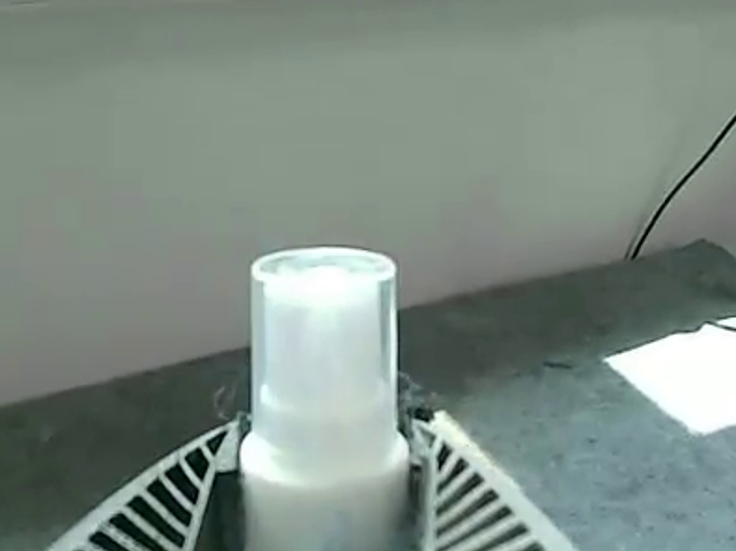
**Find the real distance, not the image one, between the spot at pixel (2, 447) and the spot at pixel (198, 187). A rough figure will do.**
about 19 cm

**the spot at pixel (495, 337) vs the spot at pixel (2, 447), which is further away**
the spot at pixel (495, 337)

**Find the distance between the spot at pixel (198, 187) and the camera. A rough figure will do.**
about 49 cm

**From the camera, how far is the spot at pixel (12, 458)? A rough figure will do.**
about 45 cm

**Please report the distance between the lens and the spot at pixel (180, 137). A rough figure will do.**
about 47 cm

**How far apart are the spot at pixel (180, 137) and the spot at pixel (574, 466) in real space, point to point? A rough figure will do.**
about 30 cm

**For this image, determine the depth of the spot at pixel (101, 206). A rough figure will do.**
about 46 cm

